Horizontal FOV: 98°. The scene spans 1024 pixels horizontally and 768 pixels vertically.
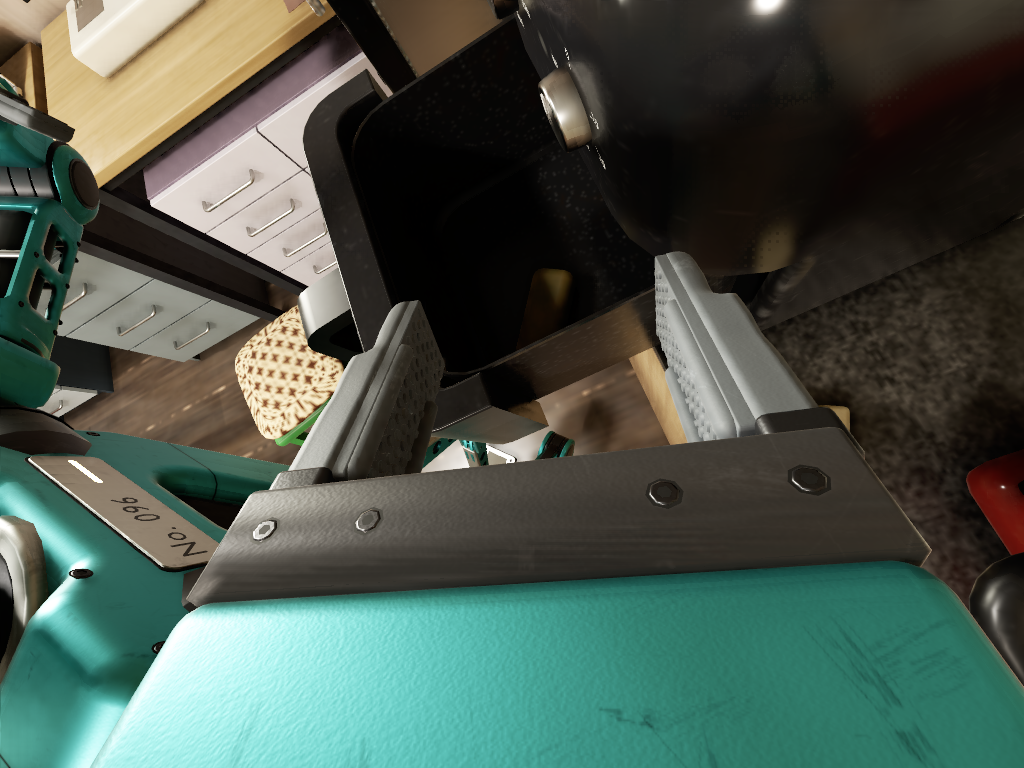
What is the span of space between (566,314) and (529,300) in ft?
0.109

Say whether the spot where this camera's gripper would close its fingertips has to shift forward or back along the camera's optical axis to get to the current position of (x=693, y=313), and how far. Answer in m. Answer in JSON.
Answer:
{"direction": "back", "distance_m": 0.044}

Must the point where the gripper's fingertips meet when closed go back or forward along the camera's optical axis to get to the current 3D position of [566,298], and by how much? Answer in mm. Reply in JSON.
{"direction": "forward", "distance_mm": 214}

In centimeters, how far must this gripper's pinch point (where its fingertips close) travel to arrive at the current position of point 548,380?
18.6

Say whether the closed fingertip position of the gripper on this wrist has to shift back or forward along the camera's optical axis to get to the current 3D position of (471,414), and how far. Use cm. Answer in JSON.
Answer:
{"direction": "forward", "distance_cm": 10.0}

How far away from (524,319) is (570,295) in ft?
0.141

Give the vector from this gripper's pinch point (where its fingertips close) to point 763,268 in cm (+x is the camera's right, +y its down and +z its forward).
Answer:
(10.9, -3.1, 5.9)

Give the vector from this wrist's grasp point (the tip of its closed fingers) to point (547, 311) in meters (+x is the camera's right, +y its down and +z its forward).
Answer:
(0.020, -0.036, 0.212)

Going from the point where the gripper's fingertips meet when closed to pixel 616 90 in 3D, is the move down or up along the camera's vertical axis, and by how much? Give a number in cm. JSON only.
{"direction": "up", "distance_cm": 7.3}

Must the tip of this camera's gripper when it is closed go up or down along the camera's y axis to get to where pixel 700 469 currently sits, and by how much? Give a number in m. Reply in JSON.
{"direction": "down", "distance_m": 0.035}

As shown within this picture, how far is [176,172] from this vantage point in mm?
1093

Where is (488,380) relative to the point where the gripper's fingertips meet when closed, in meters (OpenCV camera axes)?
(-0.023, 0.021, 0.111)

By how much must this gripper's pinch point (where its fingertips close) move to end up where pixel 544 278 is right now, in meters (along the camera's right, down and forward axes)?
(0.018, -0.064, 0.218)

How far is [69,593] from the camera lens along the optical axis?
20.2cm

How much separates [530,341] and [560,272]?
6.2 centimetres

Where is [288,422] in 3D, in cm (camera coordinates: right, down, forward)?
(-51.7, 8.9, 103.1)

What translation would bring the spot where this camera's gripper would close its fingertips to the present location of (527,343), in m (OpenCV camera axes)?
(0.003, -0.010, 0.213)

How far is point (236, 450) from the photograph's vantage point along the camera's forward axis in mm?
1687

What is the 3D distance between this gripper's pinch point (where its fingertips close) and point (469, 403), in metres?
0.112

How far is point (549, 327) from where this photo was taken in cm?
36.1
